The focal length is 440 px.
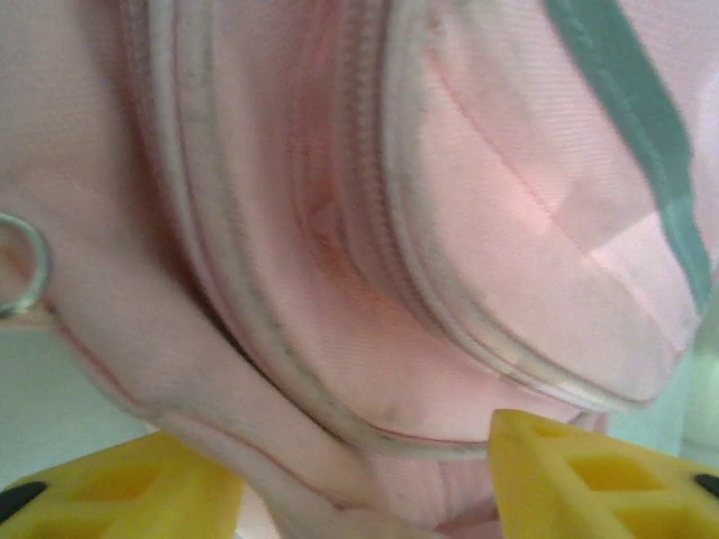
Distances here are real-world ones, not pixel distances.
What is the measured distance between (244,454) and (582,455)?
0.06m

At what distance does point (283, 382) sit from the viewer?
0.09 metres

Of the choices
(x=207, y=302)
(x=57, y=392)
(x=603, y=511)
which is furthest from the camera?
(x=57, y=392)

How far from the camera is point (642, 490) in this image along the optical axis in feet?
0.21

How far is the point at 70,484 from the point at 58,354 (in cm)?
4.8

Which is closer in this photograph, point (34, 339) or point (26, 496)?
point (26, 496)

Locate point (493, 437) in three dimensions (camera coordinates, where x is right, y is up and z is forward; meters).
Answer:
(0.028, -0.035, 0.091)

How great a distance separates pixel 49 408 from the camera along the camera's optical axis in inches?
4.01

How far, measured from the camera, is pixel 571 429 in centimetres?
8.0

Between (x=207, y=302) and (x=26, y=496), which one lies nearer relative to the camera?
(x=26, y=496)

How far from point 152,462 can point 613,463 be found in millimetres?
75

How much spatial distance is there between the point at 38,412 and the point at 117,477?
0.147 ft

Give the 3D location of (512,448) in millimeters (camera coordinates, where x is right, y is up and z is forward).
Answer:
(28, -33, 80)

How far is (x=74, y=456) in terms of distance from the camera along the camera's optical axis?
10.7 cm

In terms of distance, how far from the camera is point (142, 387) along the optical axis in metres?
0.07

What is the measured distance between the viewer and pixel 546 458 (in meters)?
0.07

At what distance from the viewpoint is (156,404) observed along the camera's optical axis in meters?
0.07

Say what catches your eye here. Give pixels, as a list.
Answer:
- zip tracks [371, 225]
